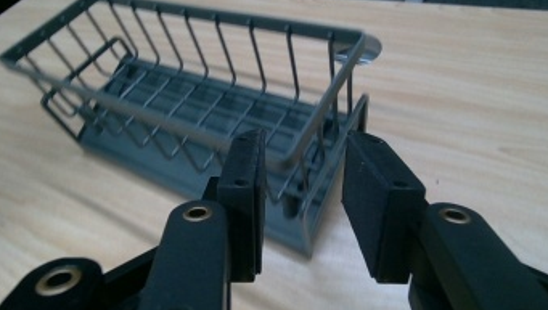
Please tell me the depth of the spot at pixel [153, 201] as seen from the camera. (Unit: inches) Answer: approx. 10.6 inches
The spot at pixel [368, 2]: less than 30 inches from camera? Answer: yes
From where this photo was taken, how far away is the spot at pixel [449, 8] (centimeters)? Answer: approx. 34.0 centimeters
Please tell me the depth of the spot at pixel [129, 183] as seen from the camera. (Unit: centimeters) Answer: approx. 28.5 centimeters
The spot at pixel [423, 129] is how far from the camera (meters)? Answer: approx. 0.261 meters
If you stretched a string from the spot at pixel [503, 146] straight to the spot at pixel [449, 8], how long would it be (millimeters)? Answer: approx. 173 millimeters
